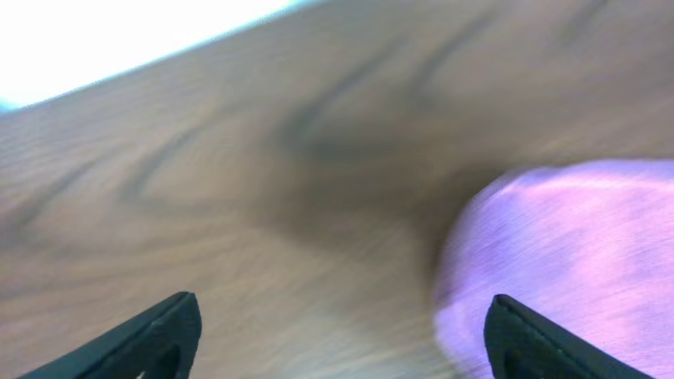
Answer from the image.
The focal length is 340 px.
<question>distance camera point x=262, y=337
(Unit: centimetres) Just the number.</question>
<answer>19.5</answer>
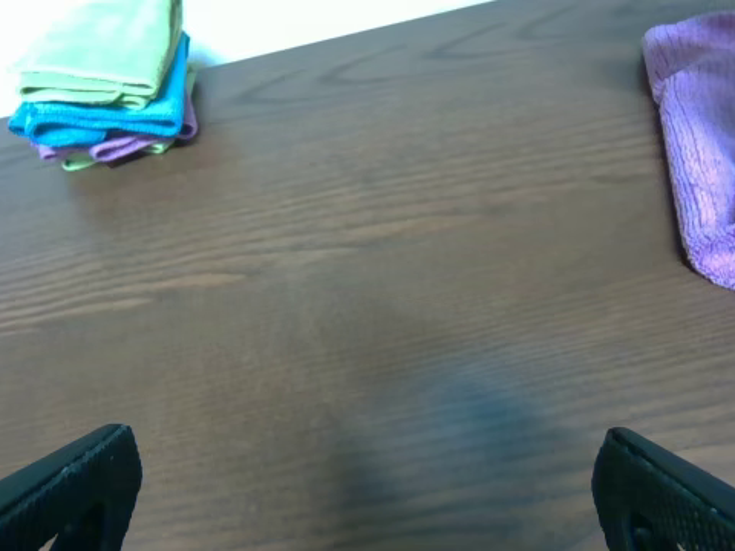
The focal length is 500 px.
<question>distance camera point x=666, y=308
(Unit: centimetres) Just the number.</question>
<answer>26.1</answer>
